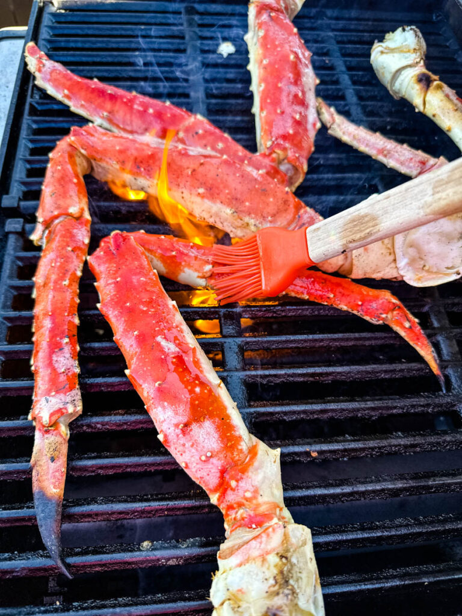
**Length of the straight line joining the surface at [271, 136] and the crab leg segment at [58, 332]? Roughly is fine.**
21 cm.

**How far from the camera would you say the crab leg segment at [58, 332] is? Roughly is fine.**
33 cm.

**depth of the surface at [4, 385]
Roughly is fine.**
36 cm.

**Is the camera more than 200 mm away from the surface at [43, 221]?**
Yep.

